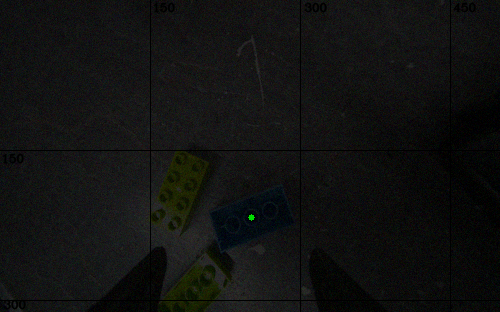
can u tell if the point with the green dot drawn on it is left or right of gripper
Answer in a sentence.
Right for the point with the green dot drawn on it.

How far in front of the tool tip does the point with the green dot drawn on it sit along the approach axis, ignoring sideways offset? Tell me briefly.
Something like 46 millimetres.

